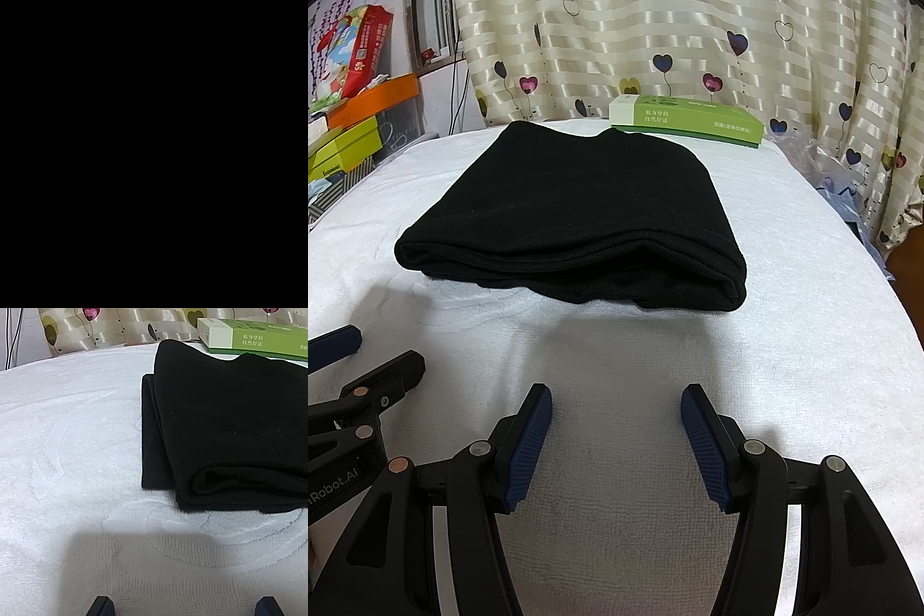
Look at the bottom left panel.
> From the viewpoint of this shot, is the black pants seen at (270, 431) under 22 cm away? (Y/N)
Y
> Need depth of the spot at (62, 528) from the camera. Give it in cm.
around 15.1 cm
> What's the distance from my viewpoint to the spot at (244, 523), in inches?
around 5.6 in
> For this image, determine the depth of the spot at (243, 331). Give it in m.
around 0.402 m
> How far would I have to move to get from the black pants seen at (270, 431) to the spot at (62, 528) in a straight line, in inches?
around 5.1 in
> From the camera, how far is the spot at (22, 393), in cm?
around 35.1 cm
